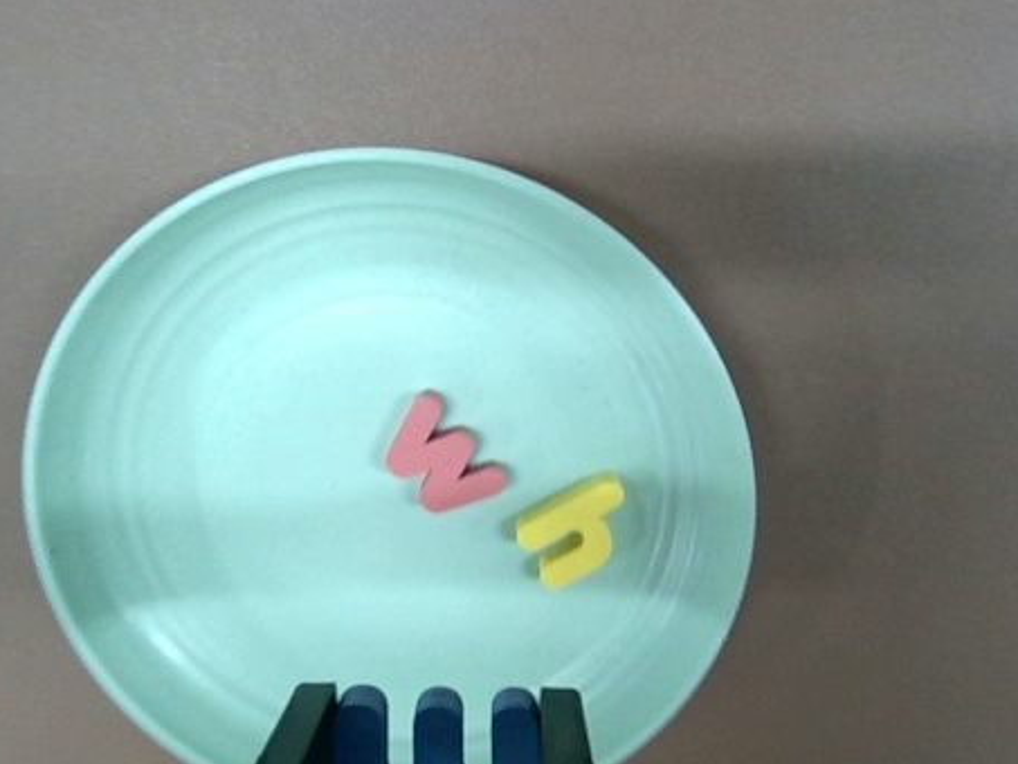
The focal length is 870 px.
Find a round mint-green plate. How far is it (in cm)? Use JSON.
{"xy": [237, 551], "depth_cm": 26.6}
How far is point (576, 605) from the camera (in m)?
0.266
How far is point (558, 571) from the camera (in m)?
0.257
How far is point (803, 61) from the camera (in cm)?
22.4
